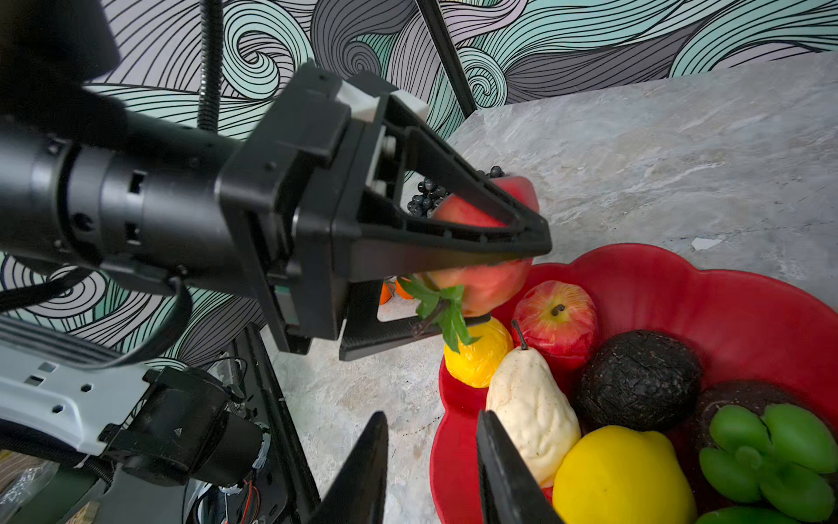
move to the red-pink fruit @ (487, 283) in tool frame (inches; use signs: + is right and down and forward)	(+0.9, -1.1, +1.5)
fingertips → the beige pear (inches)	4.7
the stemmed yellow fruit @ (472, 358) depth estimate (inches)	8.8
L/R of the stemmed yellow fruit @ (472, 358) w.r.t. gripper	right
